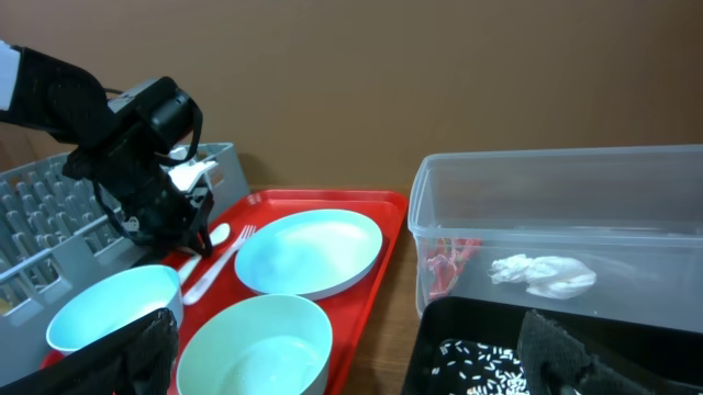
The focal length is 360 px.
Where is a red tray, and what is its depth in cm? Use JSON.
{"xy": [265, 206], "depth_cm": 61.3}
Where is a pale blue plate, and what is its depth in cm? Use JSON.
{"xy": [309, 256], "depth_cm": 45.5}
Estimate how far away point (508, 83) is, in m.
0.510
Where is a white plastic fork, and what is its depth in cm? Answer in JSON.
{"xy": [191, 296], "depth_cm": 41.1}
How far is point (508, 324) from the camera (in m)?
0.289
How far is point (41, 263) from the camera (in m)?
0.356
